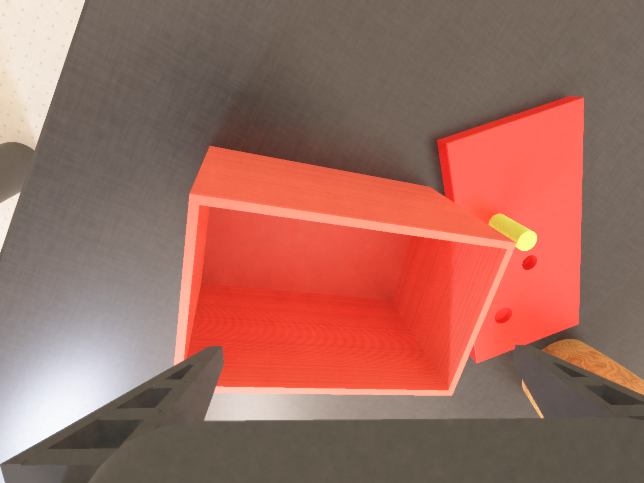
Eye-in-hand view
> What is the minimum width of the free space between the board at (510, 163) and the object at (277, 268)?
roughly 0.3 inches
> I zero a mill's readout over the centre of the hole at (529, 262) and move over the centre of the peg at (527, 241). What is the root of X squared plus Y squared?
roughly 1.6 inches
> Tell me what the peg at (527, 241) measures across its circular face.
roughly 0.5 inches
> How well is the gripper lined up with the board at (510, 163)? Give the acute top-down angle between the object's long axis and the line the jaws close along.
roughly 74 degrees
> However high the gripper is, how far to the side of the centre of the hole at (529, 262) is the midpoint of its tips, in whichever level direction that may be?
roughly 5.7 inches
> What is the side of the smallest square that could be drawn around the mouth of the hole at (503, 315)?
roughly 0.5 inches
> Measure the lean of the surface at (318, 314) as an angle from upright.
roughly 0 degrees
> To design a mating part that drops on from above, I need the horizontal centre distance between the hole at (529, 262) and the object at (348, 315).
roughly 5.6 inches
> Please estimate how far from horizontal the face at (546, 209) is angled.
roughly 0 degrees
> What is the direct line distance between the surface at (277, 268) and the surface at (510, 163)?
roughly 5.7 inches
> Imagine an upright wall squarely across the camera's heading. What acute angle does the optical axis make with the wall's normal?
roughly 64 degrees
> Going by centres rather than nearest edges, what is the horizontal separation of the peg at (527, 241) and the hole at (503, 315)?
roughly 2.8 inches
